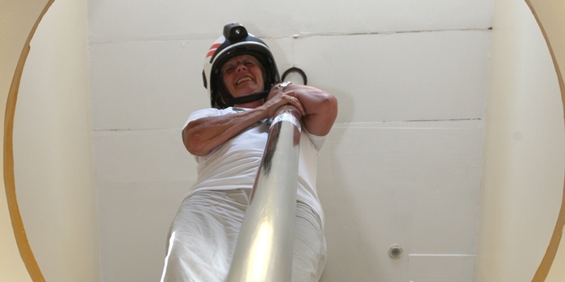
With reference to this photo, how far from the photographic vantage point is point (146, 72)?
3.79 meters

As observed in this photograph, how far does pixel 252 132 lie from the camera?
110 inches

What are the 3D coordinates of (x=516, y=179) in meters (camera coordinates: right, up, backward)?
(1.09, -0.18, -3.03)

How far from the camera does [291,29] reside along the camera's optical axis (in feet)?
12.3

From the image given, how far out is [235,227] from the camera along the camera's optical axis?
7.68ft

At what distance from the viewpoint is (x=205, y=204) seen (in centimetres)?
246

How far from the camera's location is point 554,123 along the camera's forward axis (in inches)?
98.9

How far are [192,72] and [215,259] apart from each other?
1.87 meters

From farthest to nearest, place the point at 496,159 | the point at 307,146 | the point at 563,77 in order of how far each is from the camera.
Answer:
1. the point at 496,159
2. the point at 307,146
3. the point at 563,77

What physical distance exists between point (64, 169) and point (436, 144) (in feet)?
6.78

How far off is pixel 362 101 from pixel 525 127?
107 cm

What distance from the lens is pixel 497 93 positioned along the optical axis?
3.46m

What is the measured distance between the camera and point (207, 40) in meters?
3.77

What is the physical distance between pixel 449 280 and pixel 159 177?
5.96 ft

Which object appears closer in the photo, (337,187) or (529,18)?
(529,18)

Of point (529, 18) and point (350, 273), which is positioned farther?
point (350, 273)

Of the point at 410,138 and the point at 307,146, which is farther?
the point at 410,138

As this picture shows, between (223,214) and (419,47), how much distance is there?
72.6 inches

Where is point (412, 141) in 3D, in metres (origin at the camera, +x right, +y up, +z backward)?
(0.76, 0.00, -3.78)

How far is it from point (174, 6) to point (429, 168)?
5.75 feet

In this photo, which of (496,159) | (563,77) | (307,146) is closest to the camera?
(563,77)

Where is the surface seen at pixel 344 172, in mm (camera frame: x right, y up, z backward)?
(362, -187, -3820)

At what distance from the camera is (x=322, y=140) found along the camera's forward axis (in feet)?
9.30
